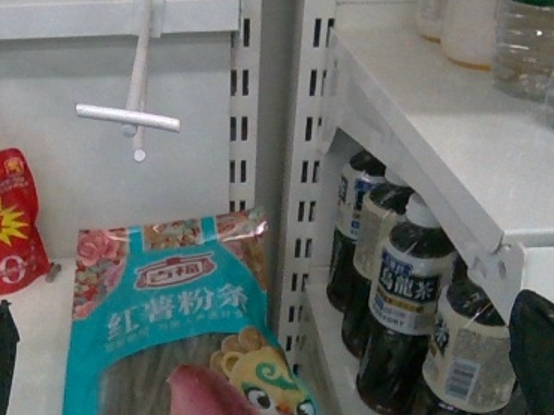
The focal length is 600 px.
Input: How far should the hand move laterally to line up with the teal snack packet seen at x=192, y=408? Tell me briefly.
Output: 1.7cm to the left, more or less.
Input: How far past the fingertips, in the pointing direction, is the teal snack packet seen at x=192, y=408? Tell me briefly.
Output: 20.8cm in the pointing direction.
Input: In the wrist cam view, is the teal snack packet seen at x=192, y=408 up or down from where the gripper points, and by how much? Answer in a sentence.
Output: Moving 26.7cm down aligns it.
